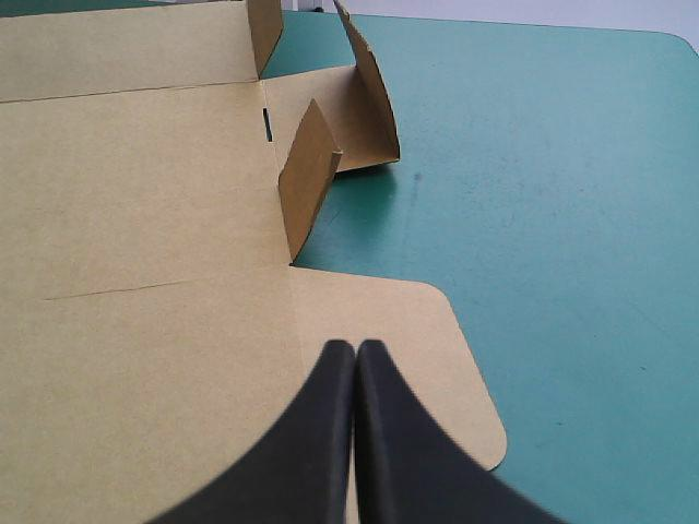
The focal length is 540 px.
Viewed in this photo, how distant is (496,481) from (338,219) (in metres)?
0.340

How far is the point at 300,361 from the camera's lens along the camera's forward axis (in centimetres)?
31.1

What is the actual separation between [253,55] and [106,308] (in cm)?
33.4

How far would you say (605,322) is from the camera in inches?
13.44

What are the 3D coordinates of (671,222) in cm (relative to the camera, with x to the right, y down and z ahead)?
(24.7, -1.1, 41.6)

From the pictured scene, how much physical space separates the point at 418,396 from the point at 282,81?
14.65 inches

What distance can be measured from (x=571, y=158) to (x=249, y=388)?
0.342m

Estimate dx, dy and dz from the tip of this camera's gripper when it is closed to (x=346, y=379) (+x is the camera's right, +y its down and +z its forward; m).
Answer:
(-0.002, -0.006, -0.024)

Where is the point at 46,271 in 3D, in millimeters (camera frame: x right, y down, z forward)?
(-198, 23, 358)

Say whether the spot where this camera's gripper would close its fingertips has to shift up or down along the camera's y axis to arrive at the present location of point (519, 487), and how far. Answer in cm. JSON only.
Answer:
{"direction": "down", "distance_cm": 9.0}

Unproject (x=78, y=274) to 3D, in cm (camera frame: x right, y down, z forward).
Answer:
(-17.7, 2.5, 35.7)

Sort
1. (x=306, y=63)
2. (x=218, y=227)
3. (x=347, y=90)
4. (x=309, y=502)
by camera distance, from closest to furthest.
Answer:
(x=309, y=502)
(x=218, y=227)
(x=347, y=90)
(x=306, y=63)

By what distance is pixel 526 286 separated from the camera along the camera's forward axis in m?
0.362

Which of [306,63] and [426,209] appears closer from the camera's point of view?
[426,209]

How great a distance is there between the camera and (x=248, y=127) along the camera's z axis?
1.630ft

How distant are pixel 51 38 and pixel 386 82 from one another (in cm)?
34.0

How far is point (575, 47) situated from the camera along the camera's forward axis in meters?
0.648

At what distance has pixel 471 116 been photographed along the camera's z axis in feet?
1.720

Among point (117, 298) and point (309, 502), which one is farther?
point (117, 298)

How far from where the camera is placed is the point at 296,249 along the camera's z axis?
0.366m

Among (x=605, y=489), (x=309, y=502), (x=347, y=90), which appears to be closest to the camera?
(x=309, y=502)

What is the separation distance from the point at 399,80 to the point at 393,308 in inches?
12.50

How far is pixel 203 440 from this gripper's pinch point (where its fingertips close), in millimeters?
185

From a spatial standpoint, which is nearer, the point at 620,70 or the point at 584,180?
the point at 584,180

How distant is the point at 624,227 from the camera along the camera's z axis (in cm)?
41.0

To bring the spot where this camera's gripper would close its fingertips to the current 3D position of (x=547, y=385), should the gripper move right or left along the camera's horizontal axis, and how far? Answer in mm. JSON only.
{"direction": "right", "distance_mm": 111}

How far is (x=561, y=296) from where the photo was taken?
0.356 m
